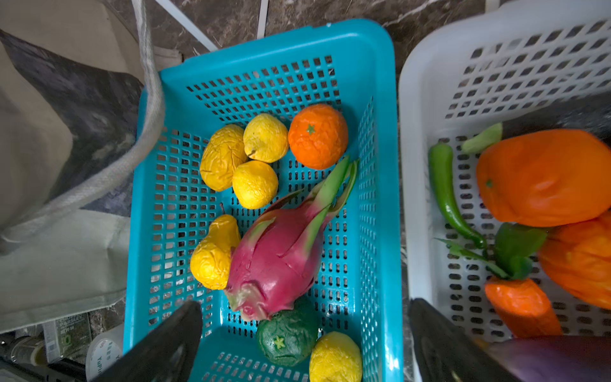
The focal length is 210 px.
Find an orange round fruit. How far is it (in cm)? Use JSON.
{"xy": [319, 128], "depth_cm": 21.9}
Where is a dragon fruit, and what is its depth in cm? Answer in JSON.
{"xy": [274, 268], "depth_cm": 19.1}
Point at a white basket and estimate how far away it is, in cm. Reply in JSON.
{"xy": [514, 60], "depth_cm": 15.6}
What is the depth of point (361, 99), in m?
0.212
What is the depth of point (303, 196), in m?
0.279
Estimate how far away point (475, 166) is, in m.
0.219
